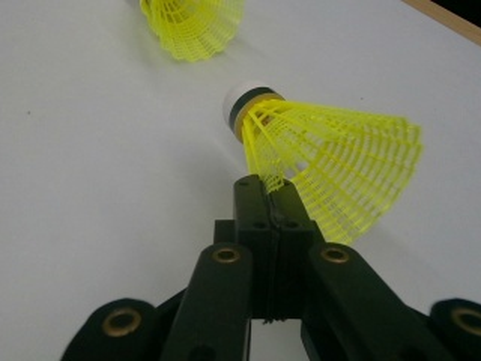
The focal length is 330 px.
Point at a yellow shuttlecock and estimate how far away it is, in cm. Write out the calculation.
Location: (193, 24)
Edge pixels: (154, 30), (236, 30)
Apparent size = 236 - 154 = 82 px
Physical size ~ 5.9 cm
Depth = focal length * physical size / apparent size = 330 * 5.9 / 82 = 23.7 cm
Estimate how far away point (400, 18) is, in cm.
31.6
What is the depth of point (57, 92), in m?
0.190
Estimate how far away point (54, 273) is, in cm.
13.3
